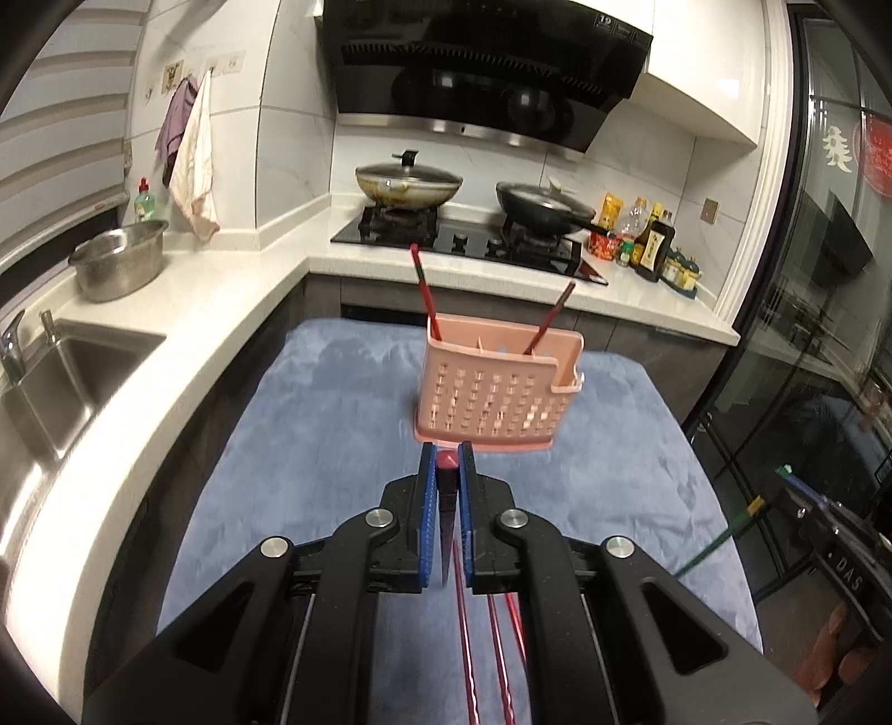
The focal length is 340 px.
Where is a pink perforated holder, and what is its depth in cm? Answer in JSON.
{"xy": [494, 396], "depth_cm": 37.2}
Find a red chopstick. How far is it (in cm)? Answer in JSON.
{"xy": [416, 257], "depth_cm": 33.2}
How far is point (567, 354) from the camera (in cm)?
41.1
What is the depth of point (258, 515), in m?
0.29
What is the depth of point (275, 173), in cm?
69.4
